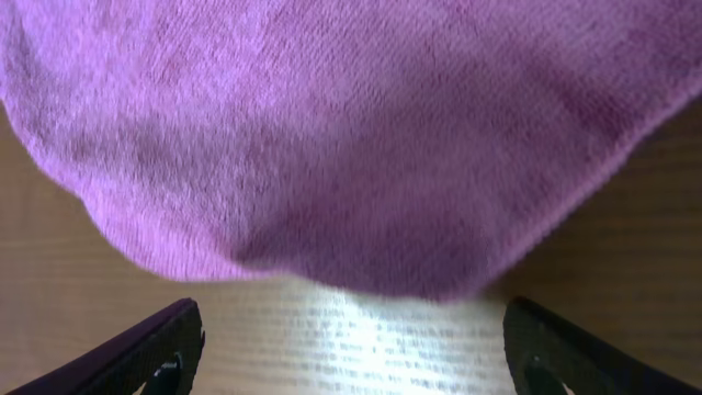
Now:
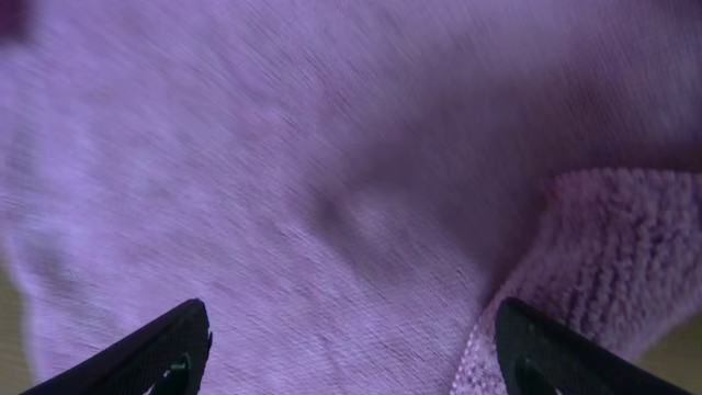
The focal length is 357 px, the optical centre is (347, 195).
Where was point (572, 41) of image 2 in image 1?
out of view
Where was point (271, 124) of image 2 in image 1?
out of view
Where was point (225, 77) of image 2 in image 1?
out of view
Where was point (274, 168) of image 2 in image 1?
out of view
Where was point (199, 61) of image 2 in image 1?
out of view
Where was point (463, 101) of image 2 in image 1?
out of view
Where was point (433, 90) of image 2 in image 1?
out of view
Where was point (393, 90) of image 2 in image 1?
out of view
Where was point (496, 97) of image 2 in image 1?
out of view
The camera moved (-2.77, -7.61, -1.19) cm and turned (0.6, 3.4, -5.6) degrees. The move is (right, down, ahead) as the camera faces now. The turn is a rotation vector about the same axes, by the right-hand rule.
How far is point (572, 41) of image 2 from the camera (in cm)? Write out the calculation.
In image 1: out of view, so can't triangulate
Depth by eye ≈ 10.6 cm
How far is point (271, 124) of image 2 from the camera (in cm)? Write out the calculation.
In image 1: out of view, so can't triangulate
Depth by eye ≈ 13.6 cm
